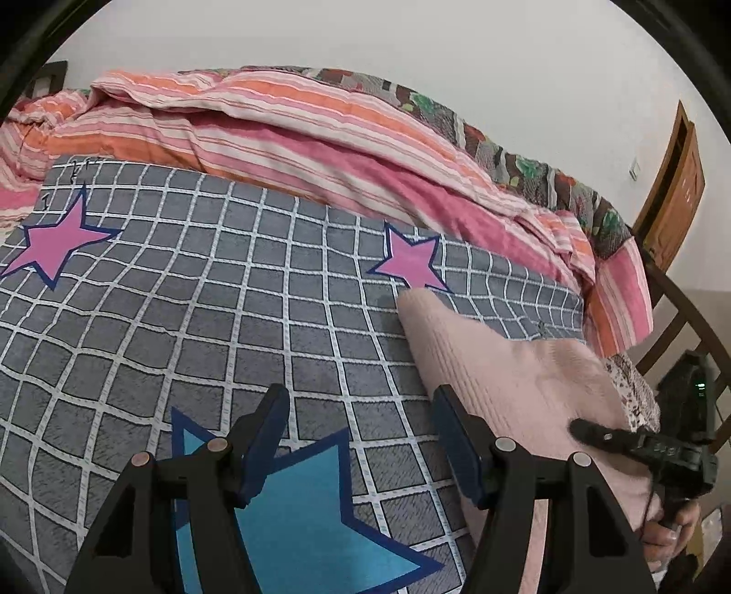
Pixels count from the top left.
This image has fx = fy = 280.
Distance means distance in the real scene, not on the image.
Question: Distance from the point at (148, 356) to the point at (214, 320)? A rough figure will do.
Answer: About 0.07 m apart.

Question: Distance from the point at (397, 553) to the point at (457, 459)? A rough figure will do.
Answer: About 0.09 m apart.

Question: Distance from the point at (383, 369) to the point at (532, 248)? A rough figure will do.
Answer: About 0.39 m apart.

